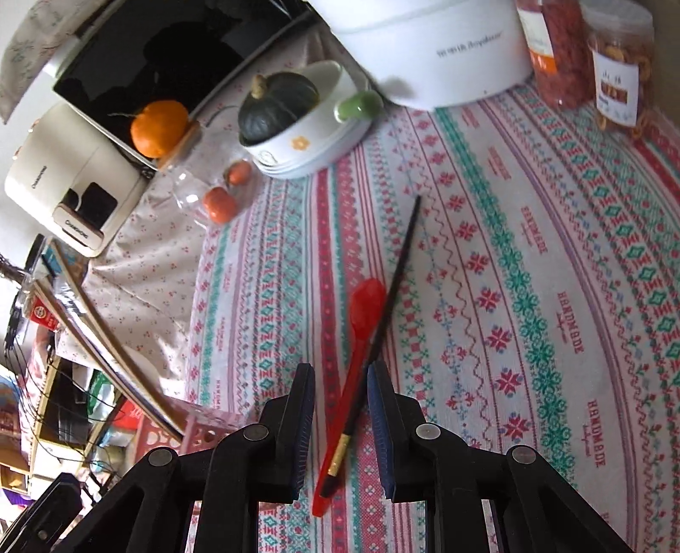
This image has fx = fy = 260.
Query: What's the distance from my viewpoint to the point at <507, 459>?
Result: 2.4 inches
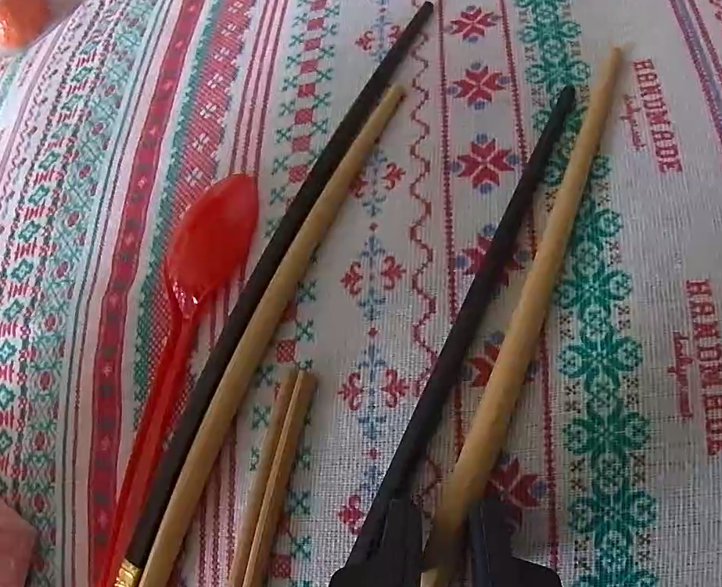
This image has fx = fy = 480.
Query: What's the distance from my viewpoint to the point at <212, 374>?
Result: 6.1 inches
